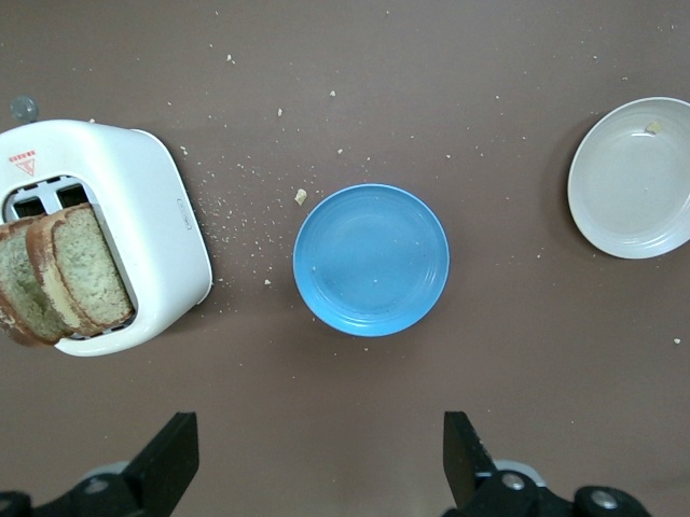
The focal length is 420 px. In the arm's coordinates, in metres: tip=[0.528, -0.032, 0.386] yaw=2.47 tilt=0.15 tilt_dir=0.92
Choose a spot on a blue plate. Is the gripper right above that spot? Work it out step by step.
Blue plate: at (372, 257)
Where the gripper would land: (339, 241)
Error right in the picture ≈ 0.042 m
Error up in the picture ≈ -0.022 m
Picture right, in the arm's axes = (cos(yaw), sin(yaw)) = (cos(2.47), sin(2.47)) = (-0.783, 0.622)
Picture up, in the arm's axes = (-sin(yaw), cos(yaw)) = (-0.622, -0.783)
Move = error right × picture right + error up × picture up = 0.042 × (-0.783, 0.622) + (-0.022) × (-0.622, -0.783) = (-0.019, 0.043) m
Goal = tip + move = (0.528, -0.032) + (-0.019, 0.043) = (0.509, 0.011) m
Length of the move = √((-0.019)² + 0.043²) = 0.047 m
Lined up (within 0.02 m)? 0.047 ≥ 0.02, so no
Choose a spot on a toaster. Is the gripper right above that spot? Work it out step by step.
Toaster: at (58, 164)
Where the gripper would land: (339, 241)
Error right in the picture ≈ -0.243 m
Error up in the picture ≈ 0.103 m
Picture right, in the arm's axes = (cos(yaw), sin(yaw)) = (cos(2.47), sin(2.47)) = (-0.783, 0.622)
Picture up, in the arm's axes = (-sin(yaw), cos(yaw)) = (-0.622, -0.783)
Move = error right × picture right + error up × picture up = -0.243 × (-0.783, 0.622) + 0.103 × (-0.622, -0.783) = (0.126, -0.232) m
Goal = tip + move = (0.528, -0.032) + (0.126, -0.232) = (0.654, -0.264) m
Length of the move = √(0.126² + (-0.232)²) = 0.264 m
Lined up (within 0.02 m)? 0.264 ≥ 0.02, so no
